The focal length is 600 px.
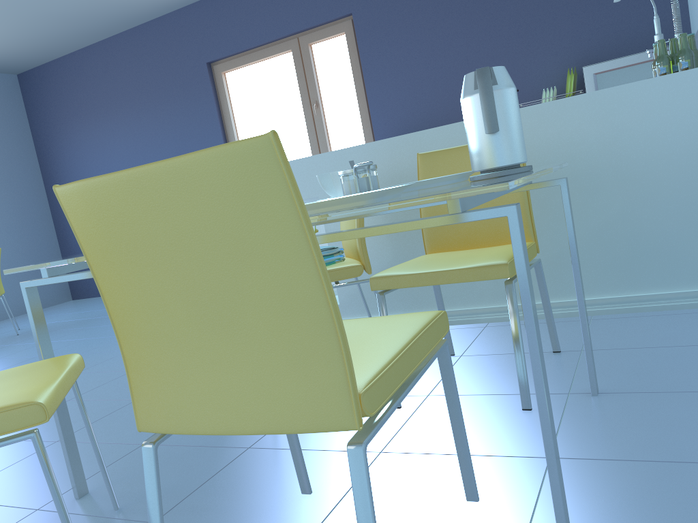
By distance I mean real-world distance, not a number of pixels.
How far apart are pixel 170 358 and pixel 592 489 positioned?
80 centimetres

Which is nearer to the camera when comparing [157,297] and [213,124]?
[157,297]

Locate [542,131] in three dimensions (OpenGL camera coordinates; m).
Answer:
(0.71, 0.47, -2.21)

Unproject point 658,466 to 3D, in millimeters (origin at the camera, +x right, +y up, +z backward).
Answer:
(587, -389, -1148)

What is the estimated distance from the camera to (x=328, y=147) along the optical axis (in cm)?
509

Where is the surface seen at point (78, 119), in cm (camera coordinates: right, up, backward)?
(-279, 146, -621)

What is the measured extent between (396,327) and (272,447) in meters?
0.75

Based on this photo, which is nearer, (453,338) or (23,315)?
(453,338)

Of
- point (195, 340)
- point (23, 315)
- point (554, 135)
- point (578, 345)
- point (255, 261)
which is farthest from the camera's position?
point (23, 315)

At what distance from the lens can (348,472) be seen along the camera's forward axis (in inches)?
53.5

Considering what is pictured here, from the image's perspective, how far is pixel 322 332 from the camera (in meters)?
0.73

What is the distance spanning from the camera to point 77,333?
4237mm

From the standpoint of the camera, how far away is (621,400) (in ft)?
4.80

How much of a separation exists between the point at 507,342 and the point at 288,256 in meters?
1.57

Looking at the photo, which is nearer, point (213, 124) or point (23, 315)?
point (213, 124)

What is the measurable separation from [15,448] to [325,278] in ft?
5.75

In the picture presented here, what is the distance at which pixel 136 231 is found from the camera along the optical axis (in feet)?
2.47

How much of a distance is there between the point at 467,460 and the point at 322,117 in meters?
4.27

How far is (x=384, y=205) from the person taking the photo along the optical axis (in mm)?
955

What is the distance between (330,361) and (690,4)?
391cm

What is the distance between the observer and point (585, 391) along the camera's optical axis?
1.56m

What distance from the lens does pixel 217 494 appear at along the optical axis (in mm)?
1381

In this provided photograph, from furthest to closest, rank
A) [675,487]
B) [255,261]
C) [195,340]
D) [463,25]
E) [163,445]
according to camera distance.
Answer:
[463,25] → [163,445] → [675,487] → [195,340] → [255,261]
